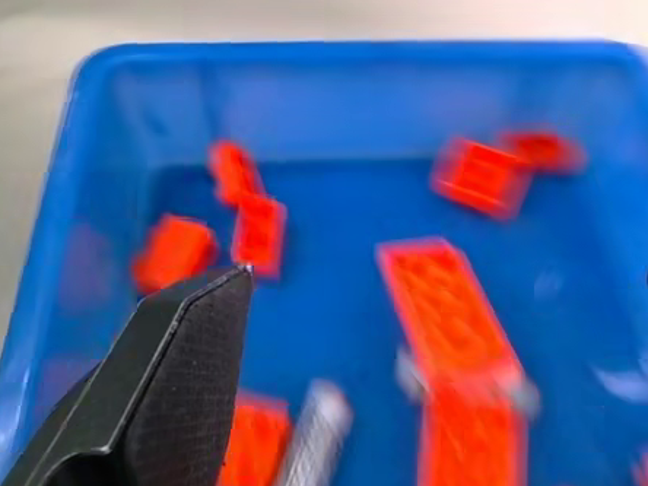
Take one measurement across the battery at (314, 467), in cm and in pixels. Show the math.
Actual size ≈ 1.8 cm
Edge pixels: (284, 457), (334, 474)
Size in the image = √((334 - 284)² + (474 - 457)²) = 53 px
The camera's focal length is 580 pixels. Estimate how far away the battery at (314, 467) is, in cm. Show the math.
Depth = focal length × actual size / size in the image = 580 × 1.8 / 53 = 19.7 cm
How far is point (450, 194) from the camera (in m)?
0.261
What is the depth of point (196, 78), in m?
0.232
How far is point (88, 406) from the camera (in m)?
0.061
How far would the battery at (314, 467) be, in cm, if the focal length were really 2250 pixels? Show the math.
Depth = focal length × actual size / size in the image = 2250 × 1.8 / 53 = 76.4 cm
